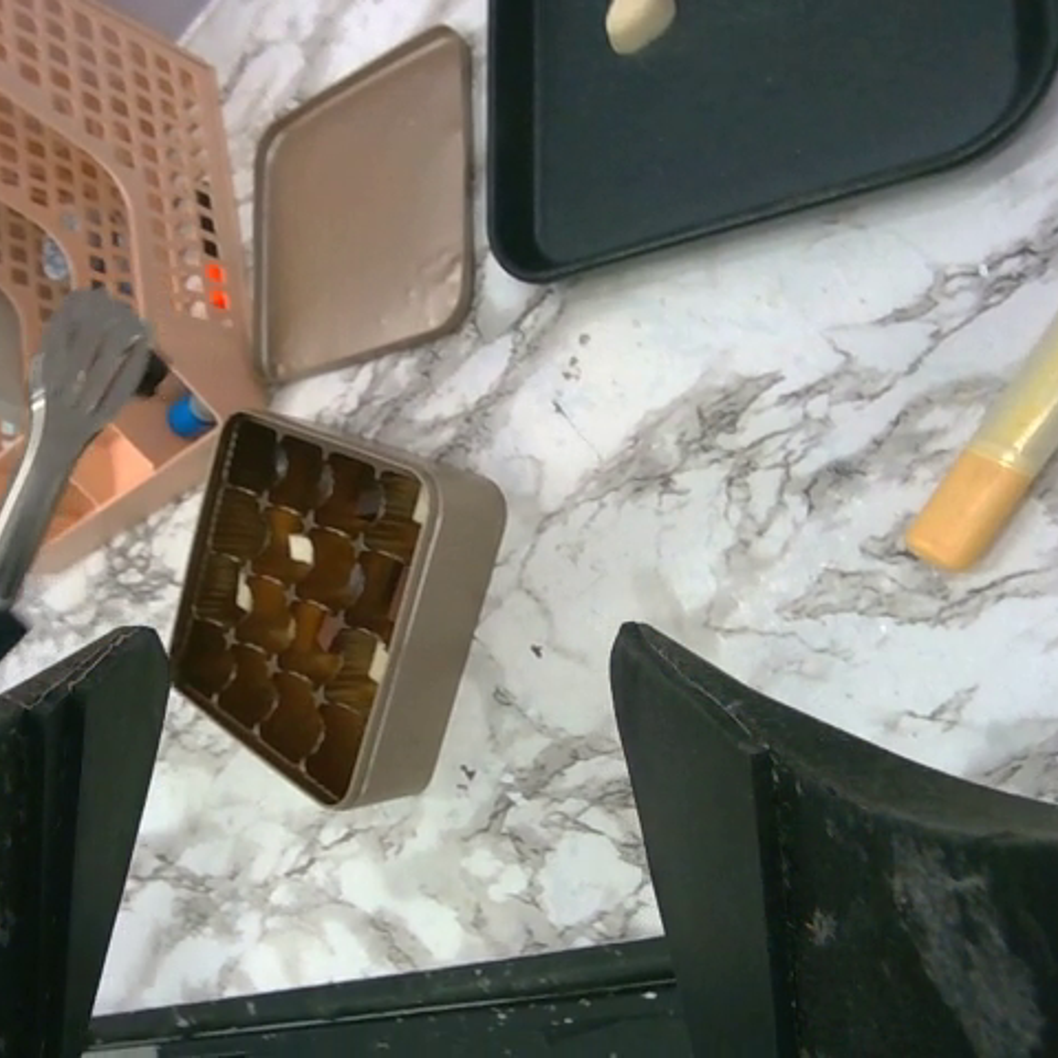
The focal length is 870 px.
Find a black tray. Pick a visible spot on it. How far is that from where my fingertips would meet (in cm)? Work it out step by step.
Where the fingertips would meet: at (385, 648), depth ≈ 14.9 cm
Black tray: at (772, 109), depth ≈ 37.2 cm
Forward = object depth - fingertip depth = 37.2 - 14.9 = 22.3 cm
Right of the fingertips ≈ 16.0 cm
Down from the fingertips ≈ -20.5 cm
Distance = √(forward² + right² + down²) = √(22.3² + 16.0² + (-20.5)²) = 34.3 cm
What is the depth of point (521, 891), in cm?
43.2
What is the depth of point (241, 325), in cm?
60.2
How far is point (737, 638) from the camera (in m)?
0.37
